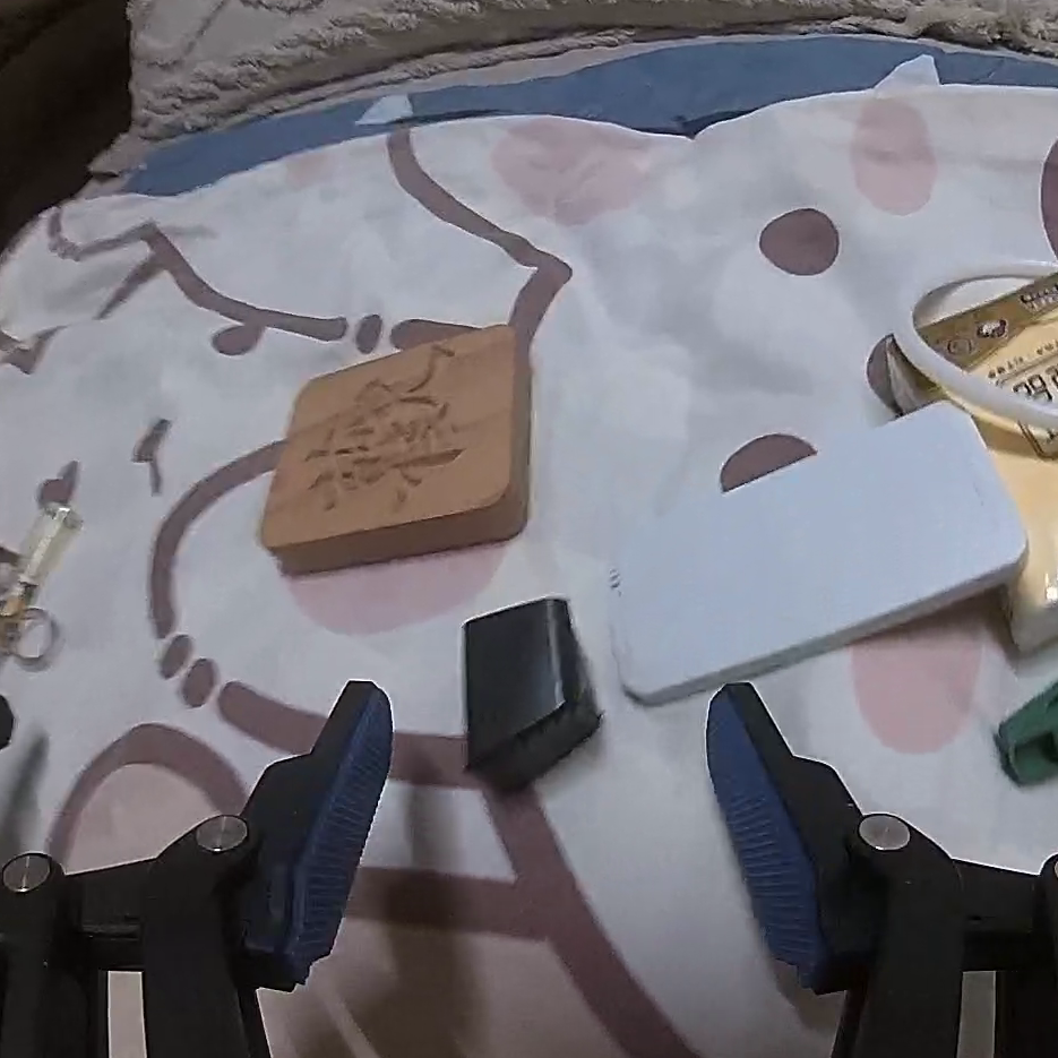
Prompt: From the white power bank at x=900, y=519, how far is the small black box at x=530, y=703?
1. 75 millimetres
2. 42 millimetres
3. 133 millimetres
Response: 1

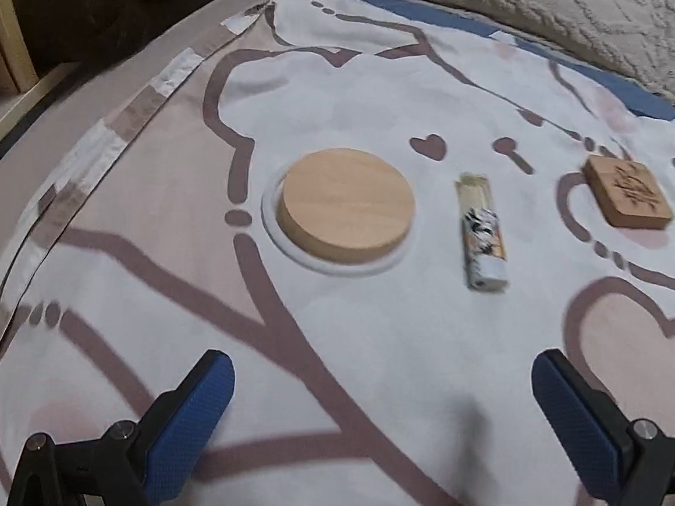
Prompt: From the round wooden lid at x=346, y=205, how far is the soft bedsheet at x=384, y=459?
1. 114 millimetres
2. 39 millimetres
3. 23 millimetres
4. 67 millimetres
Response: 1

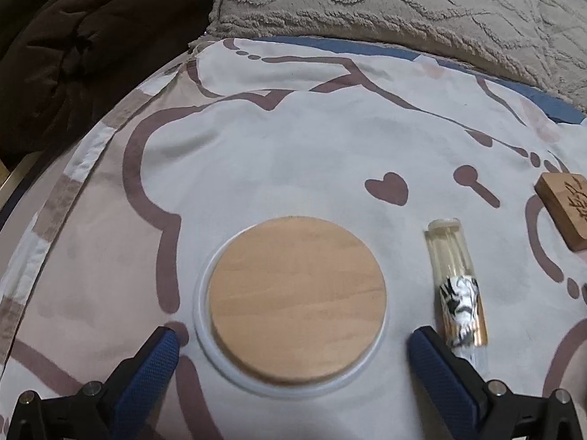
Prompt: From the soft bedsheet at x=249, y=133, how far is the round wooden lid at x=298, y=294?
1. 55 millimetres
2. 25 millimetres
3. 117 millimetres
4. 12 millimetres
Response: 3

